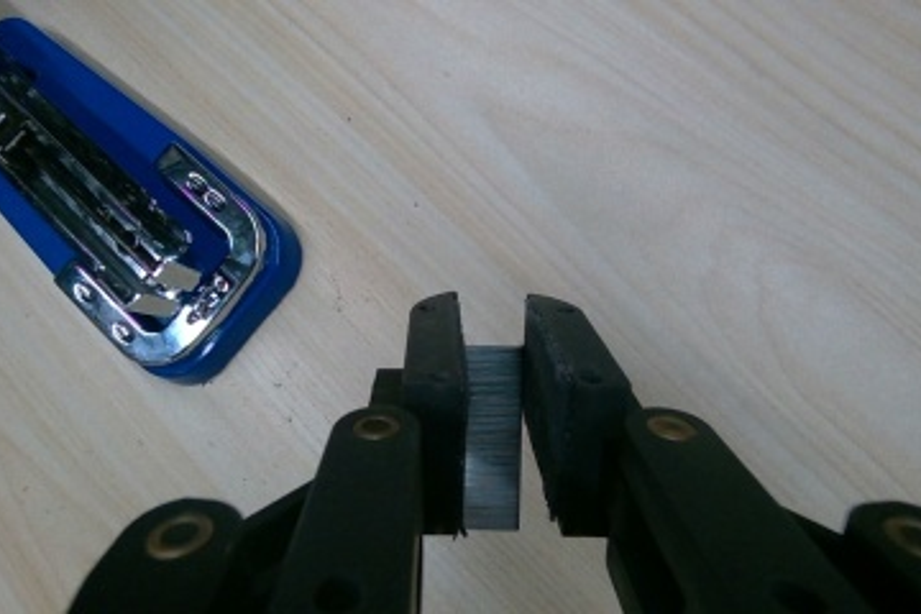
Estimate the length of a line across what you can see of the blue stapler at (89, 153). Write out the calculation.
True size ≈ 5.3 cm
Edge pixels: (25, 239), (130, 99)
Size in the image = √((130 - 25)² + (239 - 99)²) = 175 px
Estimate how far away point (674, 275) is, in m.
0.148
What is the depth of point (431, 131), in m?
0.164
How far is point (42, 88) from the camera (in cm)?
17.3
